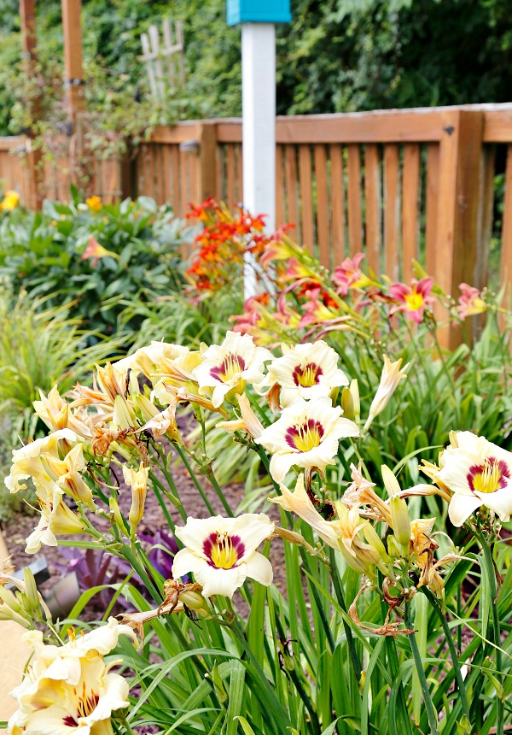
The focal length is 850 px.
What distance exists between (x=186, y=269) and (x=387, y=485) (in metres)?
3.92

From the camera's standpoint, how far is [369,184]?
4040mm

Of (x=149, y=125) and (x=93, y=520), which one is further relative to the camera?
(x=149, y=125)

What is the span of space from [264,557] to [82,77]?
6876mm

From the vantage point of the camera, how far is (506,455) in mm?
970

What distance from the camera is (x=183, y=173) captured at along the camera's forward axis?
5.89 meters

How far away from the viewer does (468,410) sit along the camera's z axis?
2523 millimetres

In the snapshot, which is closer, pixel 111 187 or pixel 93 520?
pixel 93 520

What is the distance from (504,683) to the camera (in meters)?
1.22

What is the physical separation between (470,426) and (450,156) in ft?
4.59

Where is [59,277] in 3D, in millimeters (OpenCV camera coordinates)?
(-1059, -484, 4615)

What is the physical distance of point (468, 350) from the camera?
2706 mm

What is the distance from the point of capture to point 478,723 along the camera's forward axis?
1.25 metres

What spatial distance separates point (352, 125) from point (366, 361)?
183cm

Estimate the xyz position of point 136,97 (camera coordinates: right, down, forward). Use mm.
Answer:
(-1066, -2402, 7646)

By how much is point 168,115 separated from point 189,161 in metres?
0.73

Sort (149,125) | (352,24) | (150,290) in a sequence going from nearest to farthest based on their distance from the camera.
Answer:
(150,290) → (149,125) → (352,24)

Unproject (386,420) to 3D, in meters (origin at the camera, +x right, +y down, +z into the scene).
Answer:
(0.37, 0.15, 2.43)

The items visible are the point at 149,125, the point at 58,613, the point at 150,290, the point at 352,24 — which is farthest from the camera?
the point at 352,24

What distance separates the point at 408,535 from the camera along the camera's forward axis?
0.90 metres

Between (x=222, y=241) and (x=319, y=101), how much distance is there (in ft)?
20.6

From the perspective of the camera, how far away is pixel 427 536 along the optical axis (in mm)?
940

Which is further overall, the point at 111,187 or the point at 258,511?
the point at 111,187
